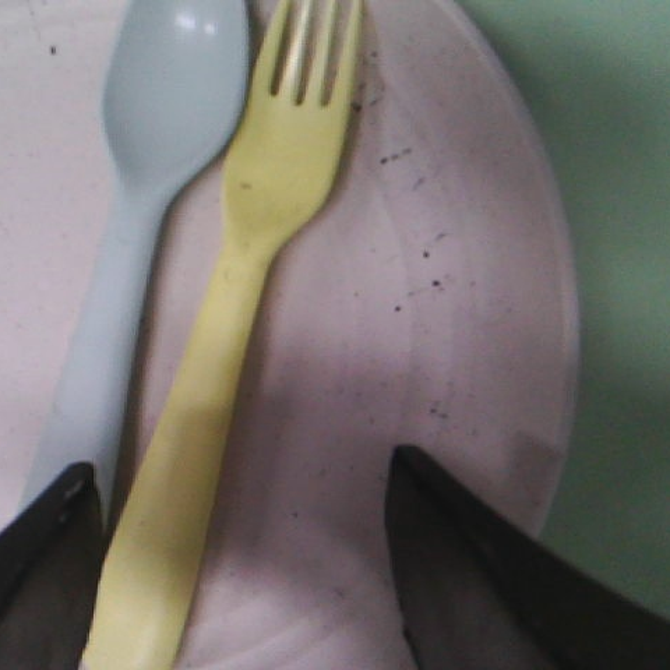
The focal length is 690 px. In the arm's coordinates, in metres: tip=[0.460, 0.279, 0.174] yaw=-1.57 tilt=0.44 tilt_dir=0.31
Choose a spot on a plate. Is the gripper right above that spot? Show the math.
Plate: pixel (416, 324)
Where the gripper would land: (277, 470)
Offset right in the picture ~ 0.032 m
Offset up in the picture ~ 0.032 m
Picture right, in the arm's axes = (cos(yaw), sin(yaw)) = (cos(-1.57), sin(-1.57)) = (0.001, -1.000)
Picture up, in the arm's axes = (-sin(yaw), cos(yaw)) = (1.000, 0.001)
Move = offset right * picture right + offset up * picture up = 0.032 * (0.001, -1.000) + 0.032 * (1.000, 0.001) = (0.032, -0.032) m
New position = tip + move = (0.460, 0.279) + (0.032, -0.032) = (0.492, 0.247) m
Length of the move = sqrt(0.032**2 + (-0.032)**2) = 0.045 m
Lined up (within 0.02 m)? 0.045 >= 0.02, so no
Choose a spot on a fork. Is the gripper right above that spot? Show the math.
Fork: pixel (284, 157)
Where the gripper would land: (277, 470)
Offset right in the picture ~ 0.004 m
Offset up in the picture ~ 0.068 m
Picture right, in the arm's axes = (cos(yaw), sin(yaw)) = (cos(-1.57), sin(-1.57)) = (0.001, -1.000)
Picture up, in the arm's axes = (-sin(yaw), cos(yaw)) = (1.000, 0.001)
Move = offset right * picture right + offset up * picture up = 0.004 * (0.001, -1.000) + 0.068 * (1.000, 0.001) = (0.068, -0.004) m
New position = tip + move = (0.460, 0.279) + (0.068, -0.004) = (0.528, 0.275) m
Length of the move = sqrt(0.068**2 + (-0.004)**2) = 0.068 m
Lined up (within 0.02 m)? 0.068 >= 0.02, so no
